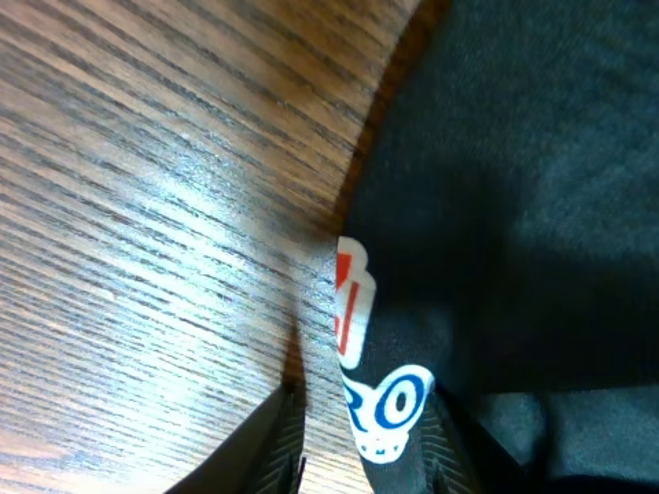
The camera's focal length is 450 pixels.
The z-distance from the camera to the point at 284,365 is 0.09m.
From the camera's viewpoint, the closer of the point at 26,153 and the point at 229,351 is the point at 26,153.
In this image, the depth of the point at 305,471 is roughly 0.11m.
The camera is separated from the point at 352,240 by 0.07m.
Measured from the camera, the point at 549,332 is 0.08m away.
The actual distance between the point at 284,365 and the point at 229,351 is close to 0.01m.
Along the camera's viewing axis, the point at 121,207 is 0.07m out.
